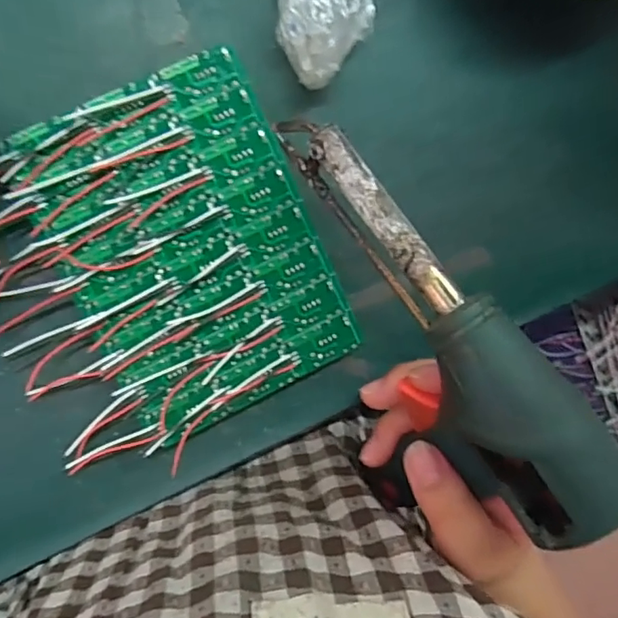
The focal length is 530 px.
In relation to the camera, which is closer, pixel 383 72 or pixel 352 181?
pixel 352 181

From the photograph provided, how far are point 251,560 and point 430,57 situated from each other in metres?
0.253

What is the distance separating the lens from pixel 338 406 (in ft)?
0.910

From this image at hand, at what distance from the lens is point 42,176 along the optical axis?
21.8cm

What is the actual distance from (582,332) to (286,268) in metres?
0.549

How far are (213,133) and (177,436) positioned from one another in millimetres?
140

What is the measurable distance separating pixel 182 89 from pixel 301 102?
0.061 meters

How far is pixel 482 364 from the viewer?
0.182 m

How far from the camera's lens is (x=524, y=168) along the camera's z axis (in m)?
0.303

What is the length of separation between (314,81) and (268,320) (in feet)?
0.366

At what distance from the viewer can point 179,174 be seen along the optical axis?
0.763 feet

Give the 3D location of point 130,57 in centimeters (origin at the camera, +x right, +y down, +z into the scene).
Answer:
(-8.1, -11.4, 23.3)

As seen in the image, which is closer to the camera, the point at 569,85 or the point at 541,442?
the point at 541,442

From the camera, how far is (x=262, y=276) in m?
0.247

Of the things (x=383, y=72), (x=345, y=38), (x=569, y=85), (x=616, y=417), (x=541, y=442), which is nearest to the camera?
(x=541, y=442)

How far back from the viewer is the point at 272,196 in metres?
0.244

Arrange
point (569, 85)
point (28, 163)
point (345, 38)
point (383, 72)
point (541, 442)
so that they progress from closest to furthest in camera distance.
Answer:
point (541, 442) < point (28, 163) < point (345, 38) < point (383, 72) < point (569, 85)

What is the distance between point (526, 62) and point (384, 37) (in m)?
0.083

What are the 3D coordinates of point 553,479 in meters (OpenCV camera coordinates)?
(0.078, 0.055, 0.178)

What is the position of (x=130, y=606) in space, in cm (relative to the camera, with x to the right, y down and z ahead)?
(-6.6, 11.0, 19.1)

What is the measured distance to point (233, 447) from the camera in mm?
264

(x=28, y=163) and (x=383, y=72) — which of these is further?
(x=383, y=72)

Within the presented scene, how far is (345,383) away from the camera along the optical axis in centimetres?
27.7
